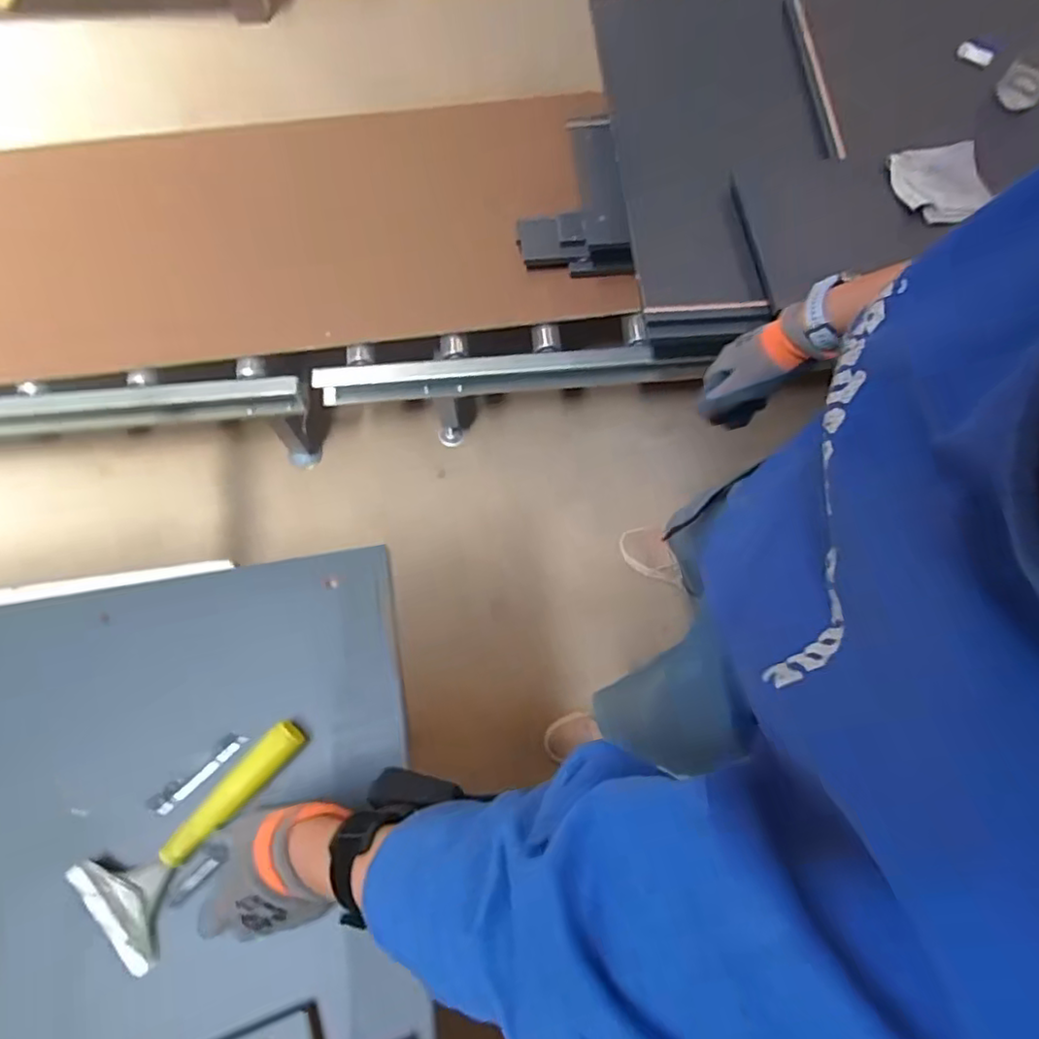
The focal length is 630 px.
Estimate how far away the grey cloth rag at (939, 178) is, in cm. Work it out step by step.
Endpoints: (891, 188), (988, 188)
Real size: about 16.7 cm
Size in the image = 988 - 891 = 97 px
Depth = focal length * real size / size in the image = 630 * 16.7 / 97 = 108.5 cm
